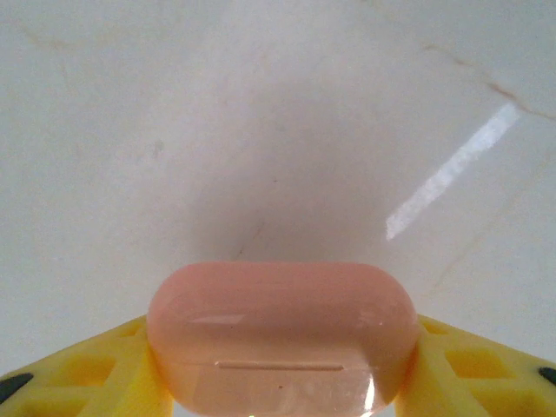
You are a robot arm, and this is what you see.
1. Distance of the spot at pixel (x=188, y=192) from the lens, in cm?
11.5
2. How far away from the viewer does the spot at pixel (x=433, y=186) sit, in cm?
11.2
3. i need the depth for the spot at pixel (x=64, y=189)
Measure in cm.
11.6
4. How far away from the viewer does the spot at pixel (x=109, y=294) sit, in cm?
12.6
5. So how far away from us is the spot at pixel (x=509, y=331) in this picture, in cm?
12.6
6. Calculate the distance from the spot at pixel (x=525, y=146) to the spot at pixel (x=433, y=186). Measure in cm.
3.1
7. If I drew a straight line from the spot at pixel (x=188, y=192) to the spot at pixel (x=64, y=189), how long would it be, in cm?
4.3
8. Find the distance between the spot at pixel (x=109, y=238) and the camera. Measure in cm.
12.0
